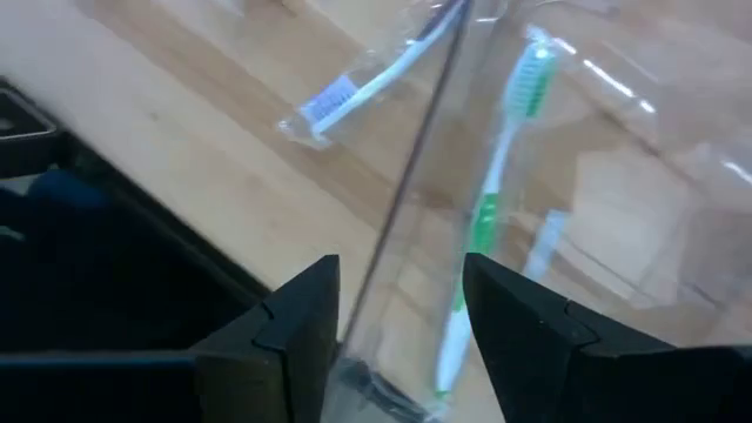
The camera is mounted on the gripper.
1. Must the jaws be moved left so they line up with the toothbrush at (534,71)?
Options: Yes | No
No
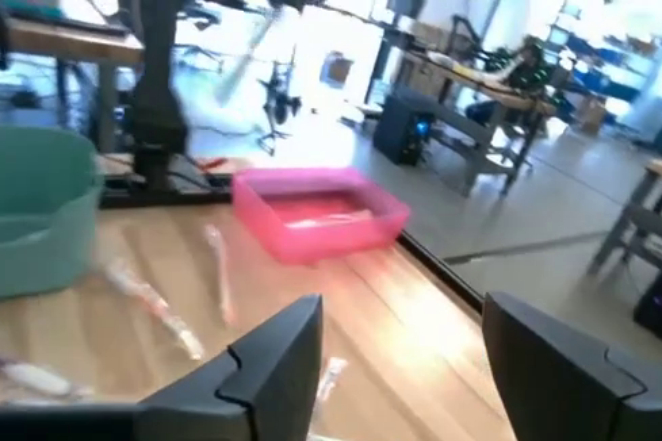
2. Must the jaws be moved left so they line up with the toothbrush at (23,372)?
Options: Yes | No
Yes
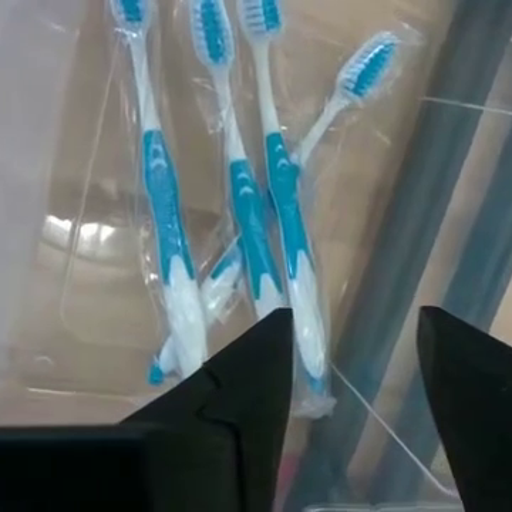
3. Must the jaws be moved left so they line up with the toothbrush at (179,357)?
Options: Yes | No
Yes
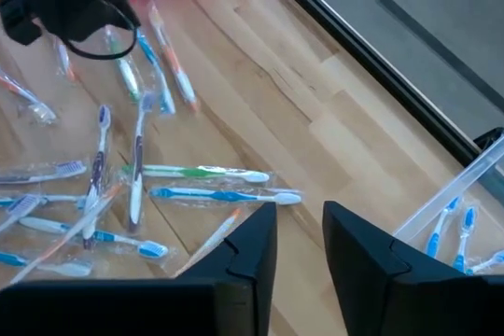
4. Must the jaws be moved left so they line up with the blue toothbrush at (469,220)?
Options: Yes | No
No
